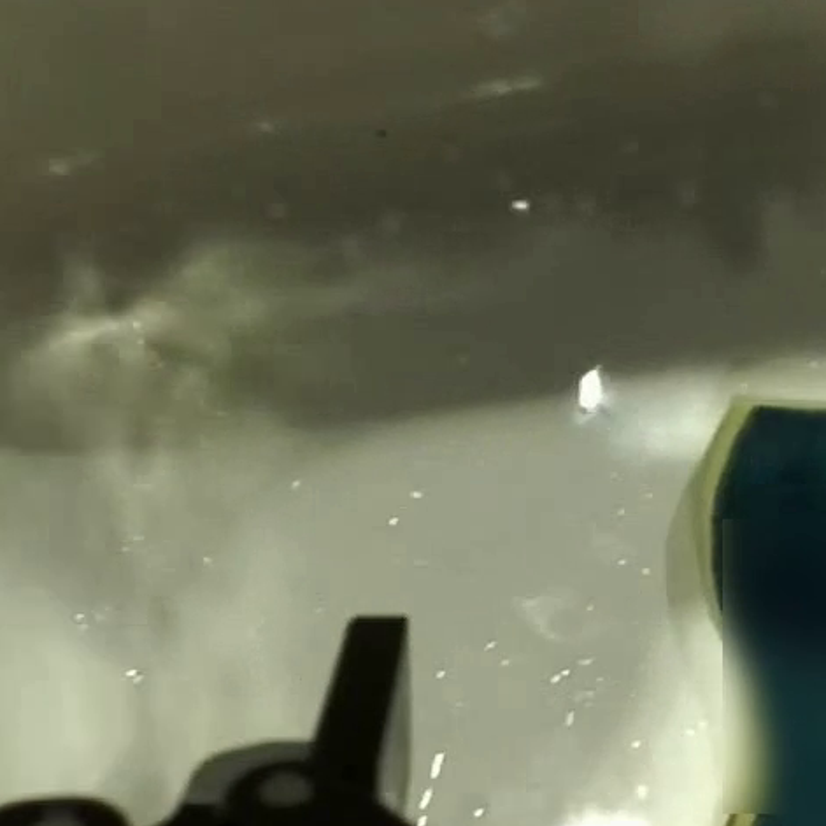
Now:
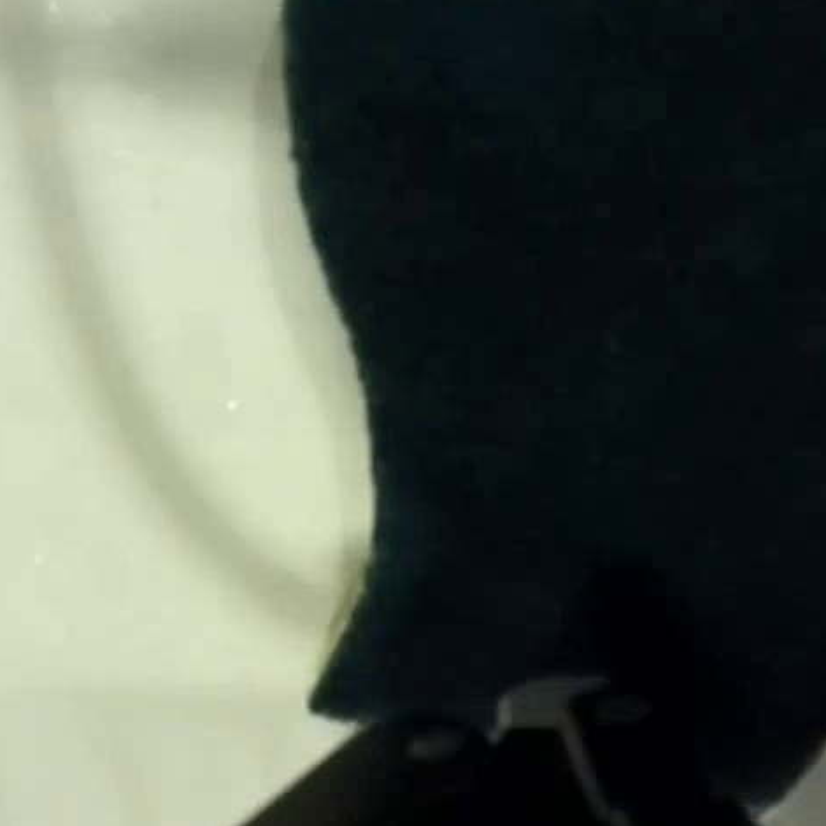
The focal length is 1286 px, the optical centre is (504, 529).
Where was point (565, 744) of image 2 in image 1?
on the gripper
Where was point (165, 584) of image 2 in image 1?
out of view
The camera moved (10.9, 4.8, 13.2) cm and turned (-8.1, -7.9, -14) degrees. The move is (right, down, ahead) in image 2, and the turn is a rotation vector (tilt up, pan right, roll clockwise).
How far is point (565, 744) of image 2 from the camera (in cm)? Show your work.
Match in image 1: it moves with the camera, so can't triangulate
Estimated depth ~ 12.4 cm
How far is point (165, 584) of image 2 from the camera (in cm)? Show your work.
Match in image 1: out of view, so can't triangulate
Estimated depth ~ 19.5 cm
